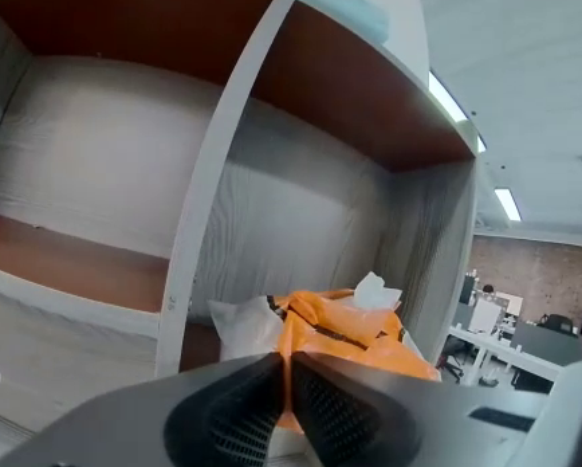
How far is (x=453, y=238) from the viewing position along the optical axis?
0.658 feet

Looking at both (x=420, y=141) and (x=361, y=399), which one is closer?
(x=361, y=399)

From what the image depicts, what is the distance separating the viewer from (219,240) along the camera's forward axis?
0.213 metres

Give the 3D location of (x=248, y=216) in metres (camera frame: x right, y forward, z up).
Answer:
(-0.047, 0.224, 0.019)

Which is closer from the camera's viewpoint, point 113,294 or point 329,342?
point 113,294

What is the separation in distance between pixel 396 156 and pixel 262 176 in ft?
0.605

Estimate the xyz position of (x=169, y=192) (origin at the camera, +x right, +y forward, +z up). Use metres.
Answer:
(-0.124, 0.189, 0.044)

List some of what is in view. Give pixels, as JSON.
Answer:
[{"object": "orange pack", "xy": [343, 321]}]

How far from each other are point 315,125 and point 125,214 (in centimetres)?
24.2

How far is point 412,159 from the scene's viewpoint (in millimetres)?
246

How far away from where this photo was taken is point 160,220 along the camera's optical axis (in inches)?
7.35

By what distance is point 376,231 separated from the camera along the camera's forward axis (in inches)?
11.76

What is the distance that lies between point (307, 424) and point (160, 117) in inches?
11.35

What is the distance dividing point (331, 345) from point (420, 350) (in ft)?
0.557

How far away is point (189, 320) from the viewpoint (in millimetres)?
203

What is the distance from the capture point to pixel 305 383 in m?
0.088

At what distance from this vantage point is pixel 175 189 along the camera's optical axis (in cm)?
19.1

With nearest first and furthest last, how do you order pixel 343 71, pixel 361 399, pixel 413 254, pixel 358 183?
pixel 361 399 < pixel 343 71 < pixel 413 254 < pixel 358 183
